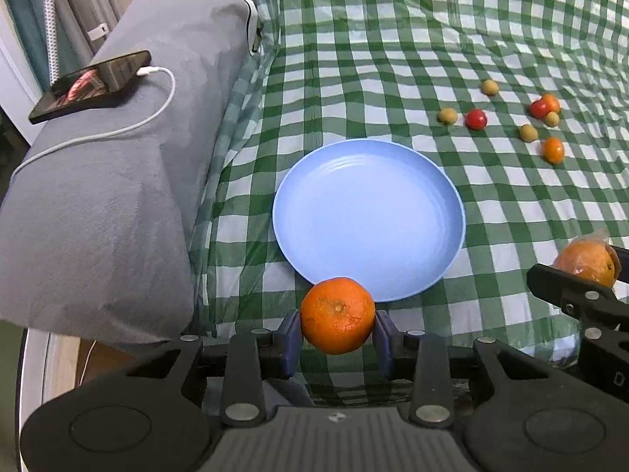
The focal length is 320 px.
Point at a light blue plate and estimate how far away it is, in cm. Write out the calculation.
Pixel: (364, 210)
Endpoints: (277, 191), (462, 244)
Span in the image = sqrt((462 - 277)**2 + (244 - 191)**2) = 192 px
True span ~ 19.8 cm
Depth = focal length * true span / span in the image = 320 * 19.8 / 192 = 33.0 cm
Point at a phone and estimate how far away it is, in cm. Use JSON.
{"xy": [102, 84], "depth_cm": 22.3}
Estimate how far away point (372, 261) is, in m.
0.320
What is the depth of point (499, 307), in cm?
29.9
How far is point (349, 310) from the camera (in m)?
0.138
